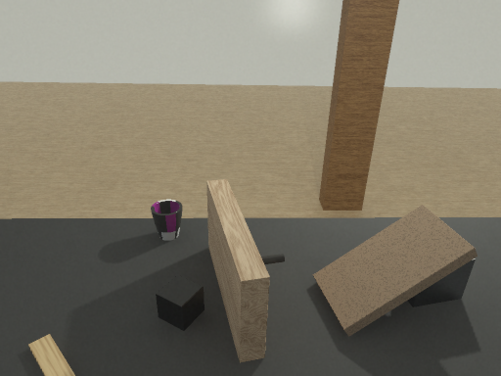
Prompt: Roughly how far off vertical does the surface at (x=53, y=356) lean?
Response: 90 degrees

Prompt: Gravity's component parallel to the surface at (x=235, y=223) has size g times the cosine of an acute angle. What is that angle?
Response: 90 degrees

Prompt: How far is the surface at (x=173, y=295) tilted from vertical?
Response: 89 degrees

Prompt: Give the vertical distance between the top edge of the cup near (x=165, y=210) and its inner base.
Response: 0.051 meters

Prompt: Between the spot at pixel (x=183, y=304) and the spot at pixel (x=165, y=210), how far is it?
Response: 0.223 meters

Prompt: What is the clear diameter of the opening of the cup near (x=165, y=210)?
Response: 0.041 meters

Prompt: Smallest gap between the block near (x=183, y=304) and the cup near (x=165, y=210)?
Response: 0.126 meters

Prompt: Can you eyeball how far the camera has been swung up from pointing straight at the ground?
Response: 62 degrees

